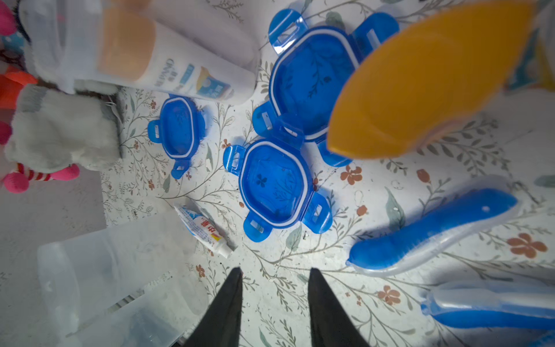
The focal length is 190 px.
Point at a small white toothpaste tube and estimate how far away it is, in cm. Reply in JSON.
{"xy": [199, 225], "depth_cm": 26.0}
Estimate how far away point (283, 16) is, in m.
0.163
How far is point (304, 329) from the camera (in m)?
0.205
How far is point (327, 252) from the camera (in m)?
0.183
